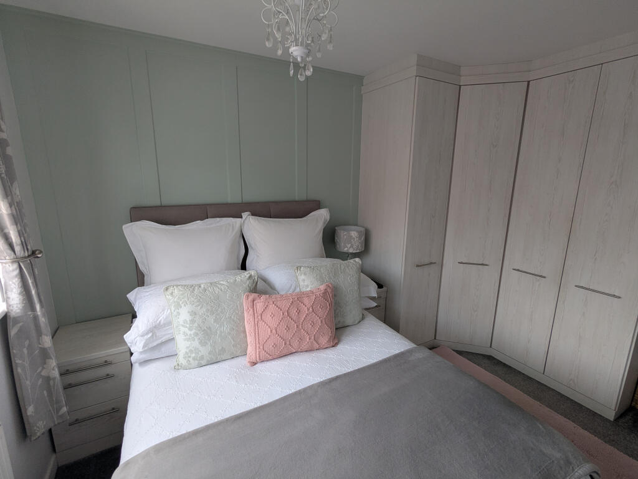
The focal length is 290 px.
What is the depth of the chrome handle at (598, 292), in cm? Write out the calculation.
Endpoints: (574, 285), (621, 298)
Actual span ≈ 32.0 cm
Span in the image = sqrt((621 - 574)^2 + (298 - 285)^2) = 49 px
Distance = focal length * actual span / span in the image = 290 * 32.0 / 49 = 189.4 cm
